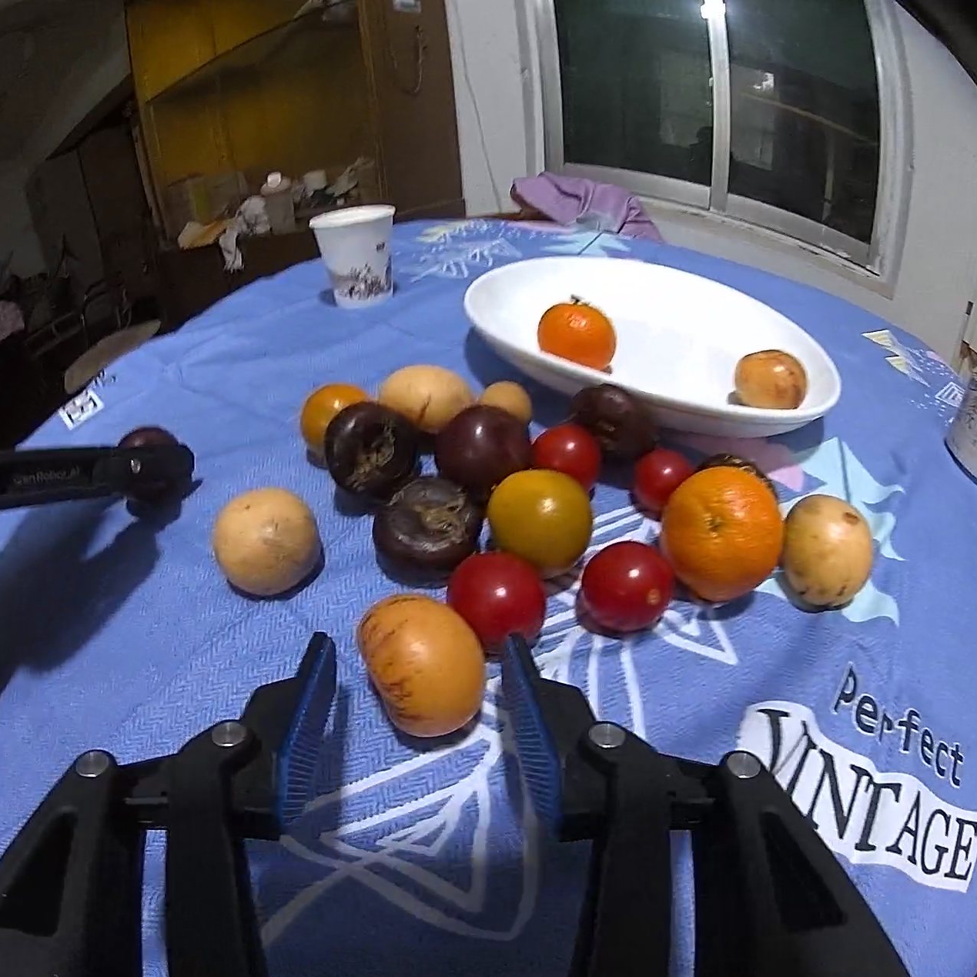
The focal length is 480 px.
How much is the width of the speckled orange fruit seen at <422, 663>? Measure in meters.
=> Probably around 0.030 meters.
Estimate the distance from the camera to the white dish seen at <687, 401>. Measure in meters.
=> Its depth is about 0.173 meters.
